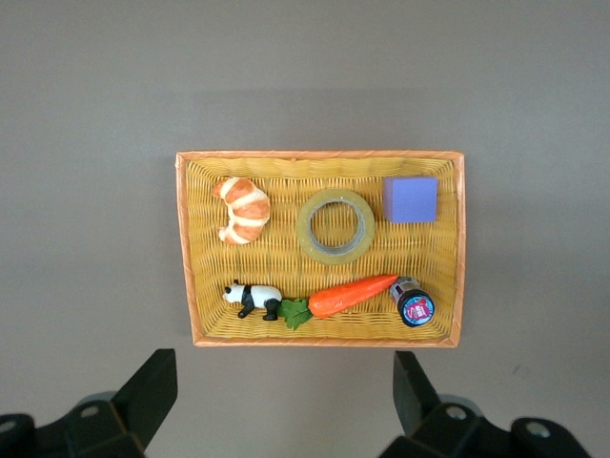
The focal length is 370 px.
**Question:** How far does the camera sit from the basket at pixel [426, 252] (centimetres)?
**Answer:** The basket at pixel [426, 252] sits about 57.1cm away.

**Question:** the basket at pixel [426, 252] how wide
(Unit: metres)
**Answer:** Looks like 0.276m.

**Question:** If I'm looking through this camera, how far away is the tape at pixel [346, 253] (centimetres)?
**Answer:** Around 53.0cm.

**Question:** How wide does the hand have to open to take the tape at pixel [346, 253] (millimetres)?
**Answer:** 111mm or so.

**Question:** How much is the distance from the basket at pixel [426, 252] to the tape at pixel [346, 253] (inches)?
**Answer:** About 5.3in, straight-line.

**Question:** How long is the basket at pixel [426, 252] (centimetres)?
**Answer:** About 39.5cm, I think.

